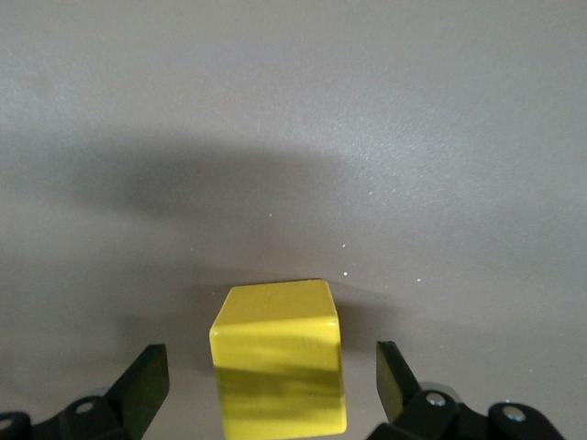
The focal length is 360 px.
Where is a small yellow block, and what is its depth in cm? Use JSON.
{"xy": [273, 332], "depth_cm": 13.1}
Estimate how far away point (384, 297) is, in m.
0.181
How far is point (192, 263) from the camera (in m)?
0.179
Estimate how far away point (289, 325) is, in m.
0.132
